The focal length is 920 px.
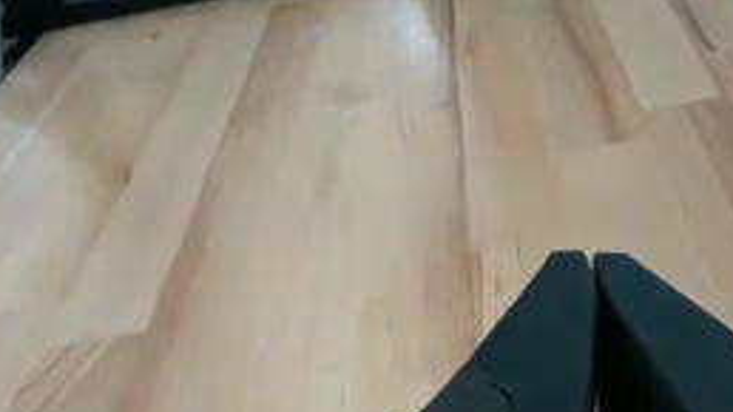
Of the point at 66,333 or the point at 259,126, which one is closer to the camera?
the point at 66,333

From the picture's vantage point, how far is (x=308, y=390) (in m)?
0.35

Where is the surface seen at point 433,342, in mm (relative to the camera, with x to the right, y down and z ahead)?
(26, 51, 354)

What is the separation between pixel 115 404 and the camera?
0.37m

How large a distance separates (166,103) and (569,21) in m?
0.25

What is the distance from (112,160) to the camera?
1.770 feet

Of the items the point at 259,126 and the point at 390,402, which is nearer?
the point at 390,402

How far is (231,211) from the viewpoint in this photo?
0.46 metres

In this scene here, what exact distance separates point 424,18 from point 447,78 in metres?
0.10

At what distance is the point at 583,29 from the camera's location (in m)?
0.54

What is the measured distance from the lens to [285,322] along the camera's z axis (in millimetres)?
384

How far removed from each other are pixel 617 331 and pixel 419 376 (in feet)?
0.86

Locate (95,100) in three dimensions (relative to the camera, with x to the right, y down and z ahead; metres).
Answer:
(-0.169, -0.068, 0.616)

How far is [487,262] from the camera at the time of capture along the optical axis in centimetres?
38.5

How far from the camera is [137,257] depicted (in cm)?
44.8

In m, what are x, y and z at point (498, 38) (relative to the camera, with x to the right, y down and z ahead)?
(0.082, -0.104, 0.561)

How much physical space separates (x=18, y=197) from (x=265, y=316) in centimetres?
20.3

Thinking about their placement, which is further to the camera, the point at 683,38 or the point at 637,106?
the point at 683,38

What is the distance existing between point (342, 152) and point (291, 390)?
16.5cm

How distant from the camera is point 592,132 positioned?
0.45 metres

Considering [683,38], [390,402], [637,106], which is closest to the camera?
[390,402]

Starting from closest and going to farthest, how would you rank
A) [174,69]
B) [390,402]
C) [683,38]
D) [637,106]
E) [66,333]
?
[390,402] < [66,333] < [637,106] < [683,38] < [174,69]

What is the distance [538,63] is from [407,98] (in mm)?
78
